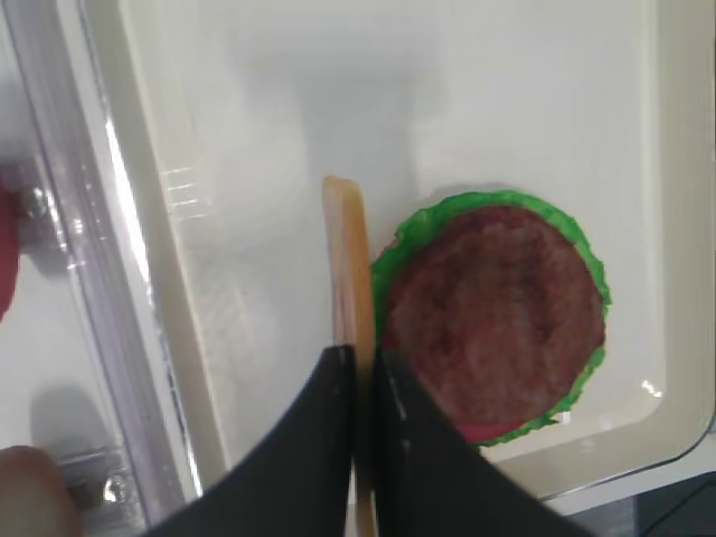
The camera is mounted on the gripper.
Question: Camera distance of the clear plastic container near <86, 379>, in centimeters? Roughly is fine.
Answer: 24

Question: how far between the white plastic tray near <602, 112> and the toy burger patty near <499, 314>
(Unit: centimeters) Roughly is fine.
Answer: 11

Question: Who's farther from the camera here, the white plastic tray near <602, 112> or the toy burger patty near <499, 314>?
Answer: white plastic tray

